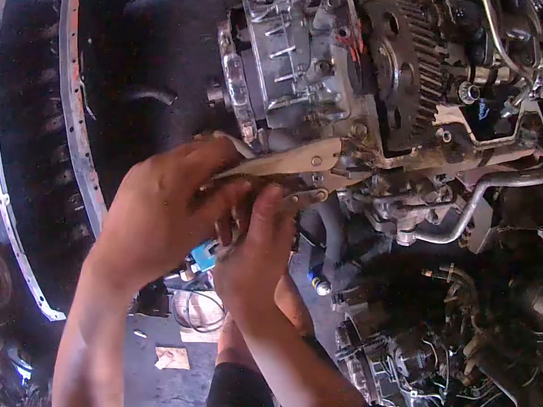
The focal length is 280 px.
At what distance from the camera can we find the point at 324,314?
47.96 inches

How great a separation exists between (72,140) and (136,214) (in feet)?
1.491

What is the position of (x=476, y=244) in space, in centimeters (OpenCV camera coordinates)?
(51.8, 10.6, 57.3)

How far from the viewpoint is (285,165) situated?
0.230 meters

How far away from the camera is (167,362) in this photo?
1136 mm

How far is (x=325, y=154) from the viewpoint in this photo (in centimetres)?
23.1

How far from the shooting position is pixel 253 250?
233 millimetres

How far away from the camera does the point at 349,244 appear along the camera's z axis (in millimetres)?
1201

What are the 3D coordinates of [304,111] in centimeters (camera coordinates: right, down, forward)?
(6.1, -17.8, 52.2)

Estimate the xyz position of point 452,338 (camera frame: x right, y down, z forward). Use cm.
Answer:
(50.8, 39.5, 61.8)

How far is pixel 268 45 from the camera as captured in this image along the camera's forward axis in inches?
18.99

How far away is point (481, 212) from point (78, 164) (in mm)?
906

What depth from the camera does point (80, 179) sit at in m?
0.483

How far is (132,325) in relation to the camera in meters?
1.150
